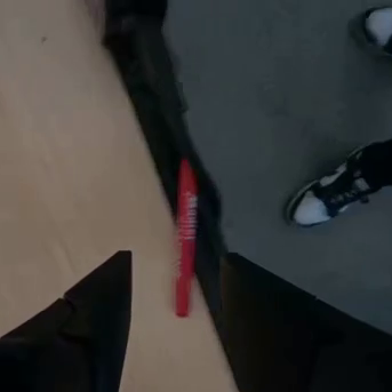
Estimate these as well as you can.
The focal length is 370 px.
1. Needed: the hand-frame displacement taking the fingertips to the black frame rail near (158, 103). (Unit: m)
left: 0.01 meters, then up: 0.04 meters, then forward: 0.10 meters
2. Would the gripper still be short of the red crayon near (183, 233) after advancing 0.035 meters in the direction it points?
yes
